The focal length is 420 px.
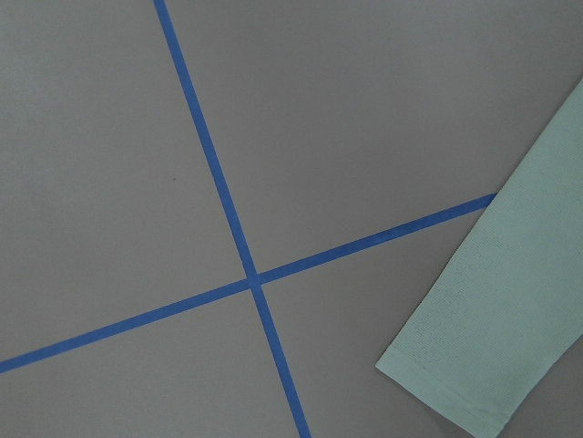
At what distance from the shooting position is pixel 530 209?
384 millimetres

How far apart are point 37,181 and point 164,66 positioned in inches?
6.29

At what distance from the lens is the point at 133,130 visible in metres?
0.395

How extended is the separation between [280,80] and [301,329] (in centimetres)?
23.0

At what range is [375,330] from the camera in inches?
15.10

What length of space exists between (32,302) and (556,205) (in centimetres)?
48.8

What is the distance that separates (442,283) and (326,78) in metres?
0.216

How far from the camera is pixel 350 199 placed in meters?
0.389

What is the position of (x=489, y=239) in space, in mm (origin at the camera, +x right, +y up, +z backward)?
(179, -16, -384)

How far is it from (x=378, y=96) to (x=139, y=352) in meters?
0.321

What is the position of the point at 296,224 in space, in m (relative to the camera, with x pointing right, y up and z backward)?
(0.004, -0.003, -0.389)

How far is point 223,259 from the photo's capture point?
0.389m

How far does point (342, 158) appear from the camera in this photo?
390 millimetres

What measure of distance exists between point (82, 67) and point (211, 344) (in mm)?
285

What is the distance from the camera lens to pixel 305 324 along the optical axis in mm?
385

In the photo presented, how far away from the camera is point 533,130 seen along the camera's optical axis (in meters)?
0.388

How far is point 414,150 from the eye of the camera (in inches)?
15.33

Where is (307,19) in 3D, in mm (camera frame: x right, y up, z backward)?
(14, 189, -396)
